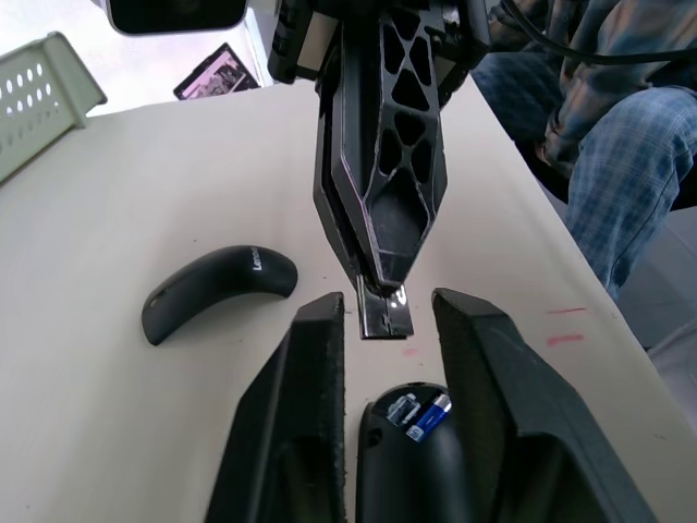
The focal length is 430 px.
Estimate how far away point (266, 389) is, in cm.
6.9
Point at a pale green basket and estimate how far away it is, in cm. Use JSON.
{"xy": [38, 98], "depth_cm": 55.3}
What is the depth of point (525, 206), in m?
0.328
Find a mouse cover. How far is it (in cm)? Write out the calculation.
Location: (219, 288)
Endpoints: (142, 314), (290, 259)
Size in the image = √((290 - 142)² + (314 - 259)²) = 158 px
Real size ≈ 11.0 cm
Distance from the camera = focal length × real size / size in the image = 430 × 11.0 / 158 = 29.9 cm
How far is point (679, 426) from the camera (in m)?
0.195
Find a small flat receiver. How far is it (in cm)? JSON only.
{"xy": [383, 317], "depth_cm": 9.6}
